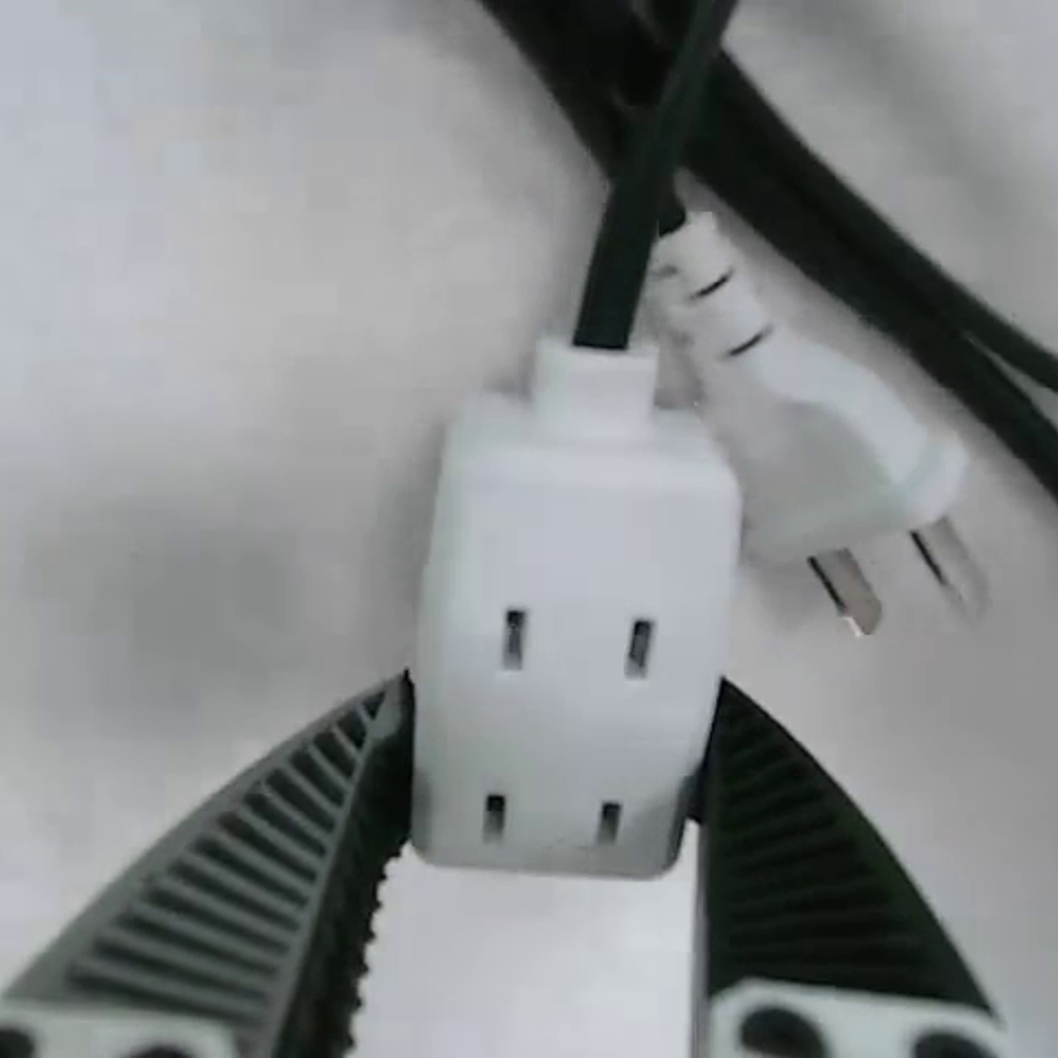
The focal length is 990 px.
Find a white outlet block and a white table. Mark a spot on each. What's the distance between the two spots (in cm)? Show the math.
White outlet block: at (576, 554), depth ~ 9.7 cm
White table: at (45, 331), depth ~ 10.9 cm
Difference in the image plane ~ 6.2 cm
Depth difference = 10.9 - 9.7 = 1.2 cm
Straight-line distance = sqrt(difference in the image plane**2 + depth difference**2) = sqrt(6.2**2 + 1.2**2) = 6.3 cm
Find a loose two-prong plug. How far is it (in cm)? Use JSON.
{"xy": [834, 461], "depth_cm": 11.4}
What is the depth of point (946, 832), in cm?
16.2
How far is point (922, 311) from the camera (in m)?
0.109
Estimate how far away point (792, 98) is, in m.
0.100
